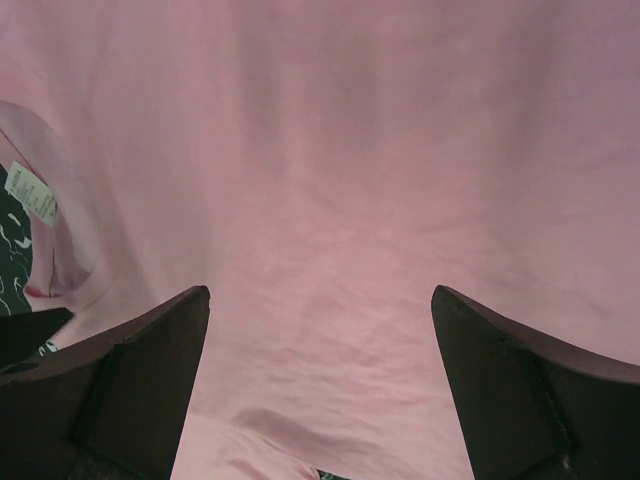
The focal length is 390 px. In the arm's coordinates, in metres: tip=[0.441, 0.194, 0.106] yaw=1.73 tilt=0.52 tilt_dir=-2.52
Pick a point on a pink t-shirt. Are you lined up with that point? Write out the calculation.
Pink t-shirt: at (318, 160)
Going straight down, the gripper lands at: (359, 216)
Error right in the image ≈ -0.024 m
Error up in the image ≈ 0.032 m
Image right, in the arm's axes = (cos(yaw), sin(yaw)) = (cos(1.73), sin(1.73)) = (-0.159, 0.987)
Image up, in the arm's axes = (-sin(yaw), cos(yaw)) = (-0.987, -0.159)
Move = error right * image right + error up * image up = -0.024 * (-0.159, 0.987) + 0.032 * (-0.987, -0.159) = (-0.028, -0.029) m
New position = tip + move = (0.441, 0.194) + (-0.028, -0.029) = (0.413, 0.165) m
Distance to move = sqrt((-0.028)^2 + (-0.029)^2) = 0.040 m
Lined up (within 0.02 m)? 0.040 >= 0.02, so no
